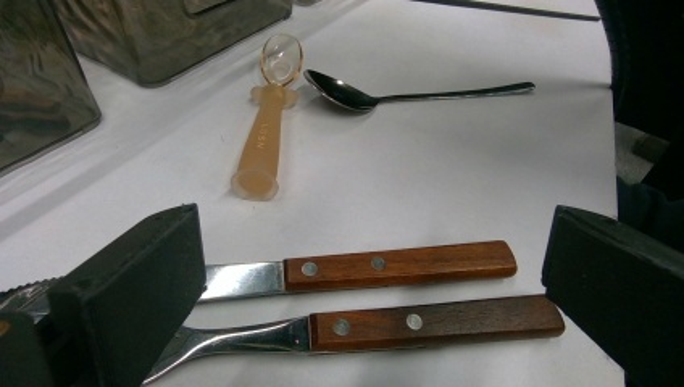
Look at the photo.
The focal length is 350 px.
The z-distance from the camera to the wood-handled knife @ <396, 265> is 14 cm.
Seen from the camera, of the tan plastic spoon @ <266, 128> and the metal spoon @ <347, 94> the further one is the metal spoon.
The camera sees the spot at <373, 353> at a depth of 13 cm.
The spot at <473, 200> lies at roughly 19 cm from the camera.
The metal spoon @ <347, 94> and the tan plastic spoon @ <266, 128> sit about 6 cm from each other.
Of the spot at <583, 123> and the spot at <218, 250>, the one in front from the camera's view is the spot at <218, 250>.
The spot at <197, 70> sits 23 cm from the camera.
